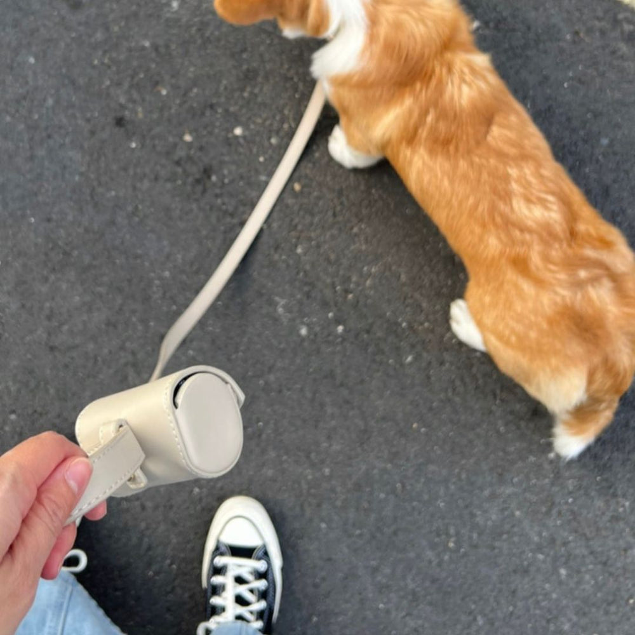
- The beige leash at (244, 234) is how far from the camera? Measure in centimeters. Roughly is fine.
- 113 cm
